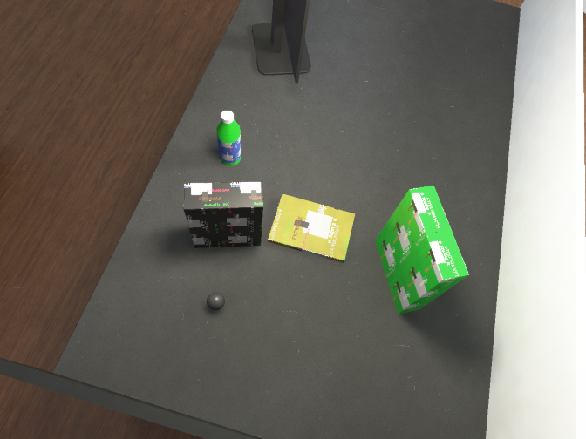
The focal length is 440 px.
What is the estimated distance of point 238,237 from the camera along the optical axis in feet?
3.546

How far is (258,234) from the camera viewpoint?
1.076 meters

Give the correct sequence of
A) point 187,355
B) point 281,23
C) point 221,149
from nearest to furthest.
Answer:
1. point 187,355
2. point 221,149
3. point 281,23

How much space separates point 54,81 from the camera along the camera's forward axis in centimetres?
218.3

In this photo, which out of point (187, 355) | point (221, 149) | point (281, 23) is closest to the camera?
point (187, 355)

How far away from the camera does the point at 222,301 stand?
40.85 inches

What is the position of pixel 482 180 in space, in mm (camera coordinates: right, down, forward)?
(556, -113, 1290)

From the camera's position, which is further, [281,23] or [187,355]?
[281,23]

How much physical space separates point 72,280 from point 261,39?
118.4 centimetres

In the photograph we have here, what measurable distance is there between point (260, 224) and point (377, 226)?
1.148 ft

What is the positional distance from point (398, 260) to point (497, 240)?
359 millimetres

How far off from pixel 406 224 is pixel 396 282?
18.2 cm

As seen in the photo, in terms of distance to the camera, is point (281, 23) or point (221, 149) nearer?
point (221, 149)

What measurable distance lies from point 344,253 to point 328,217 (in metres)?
0.107

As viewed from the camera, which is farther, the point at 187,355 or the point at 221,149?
the point at 221,149

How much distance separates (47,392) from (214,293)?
1.002 meters

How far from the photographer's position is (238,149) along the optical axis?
118.4cm

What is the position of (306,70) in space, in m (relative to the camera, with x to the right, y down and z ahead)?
(0.043, -0.468, 1.394)

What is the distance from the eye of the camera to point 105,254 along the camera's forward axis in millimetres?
1838

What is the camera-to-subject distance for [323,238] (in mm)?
1148

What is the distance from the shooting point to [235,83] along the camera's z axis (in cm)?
136.0

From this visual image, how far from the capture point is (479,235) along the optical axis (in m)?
1.212

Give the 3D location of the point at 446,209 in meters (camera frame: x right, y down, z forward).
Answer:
(0.432, -0.028, 1.238)
